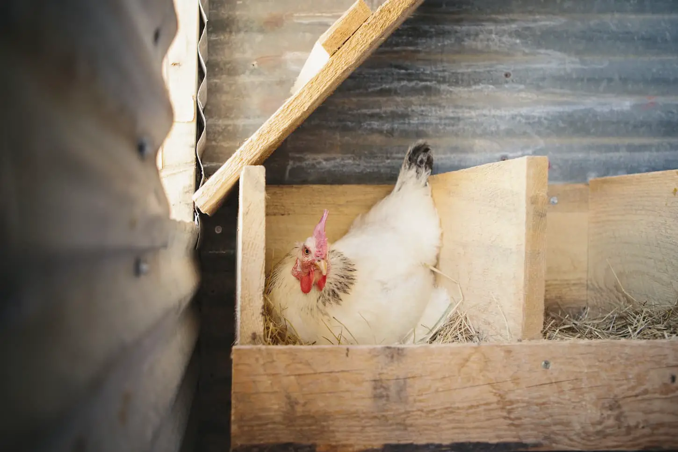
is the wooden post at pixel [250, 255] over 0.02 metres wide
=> yes
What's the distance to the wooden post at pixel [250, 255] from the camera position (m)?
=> Around 0.812 metres.
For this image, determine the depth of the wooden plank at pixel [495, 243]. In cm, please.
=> The camera is 88.8 centimetres from the wooden plank at pixel [495, 243].
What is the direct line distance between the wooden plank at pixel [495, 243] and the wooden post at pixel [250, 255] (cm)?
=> roughly 36.9 centimetres
